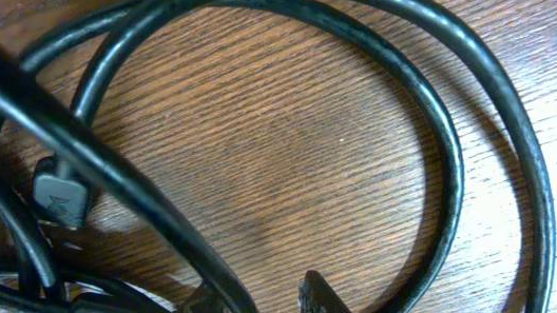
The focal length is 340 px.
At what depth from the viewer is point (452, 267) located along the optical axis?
0.114 m

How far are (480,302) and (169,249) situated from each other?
0.355ft

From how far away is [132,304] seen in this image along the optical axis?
107mm

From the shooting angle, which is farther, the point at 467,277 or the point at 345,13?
the point at 467,277

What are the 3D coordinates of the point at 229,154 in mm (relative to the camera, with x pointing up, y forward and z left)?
(1, 105, 15)

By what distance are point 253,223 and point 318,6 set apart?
0.066 m

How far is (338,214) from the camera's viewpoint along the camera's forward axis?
109 millimetres

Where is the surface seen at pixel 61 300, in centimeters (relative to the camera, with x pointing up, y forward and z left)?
(-4.4, 10.2, 6.6)

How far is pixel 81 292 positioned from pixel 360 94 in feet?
0.367

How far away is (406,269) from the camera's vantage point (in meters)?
0.114

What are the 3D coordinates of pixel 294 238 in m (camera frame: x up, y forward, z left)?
(-0.027, 0.111, -0.005)

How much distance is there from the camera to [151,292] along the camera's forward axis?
0.380 ft

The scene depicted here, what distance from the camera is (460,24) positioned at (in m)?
0.086

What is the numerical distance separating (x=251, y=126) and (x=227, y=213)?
0.029 meters

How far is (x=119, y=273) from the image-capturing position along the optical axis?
0.374ft

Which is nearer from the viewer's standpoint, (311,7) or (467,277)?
(311,7)

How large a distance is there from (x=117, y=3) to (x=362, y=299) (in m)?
0.117

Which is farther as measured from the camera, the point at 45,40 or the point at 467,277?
the point at 467,277

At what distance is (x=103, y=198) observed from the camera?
0.354ft

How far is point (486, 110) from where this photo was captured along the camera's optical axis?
101 millimetres
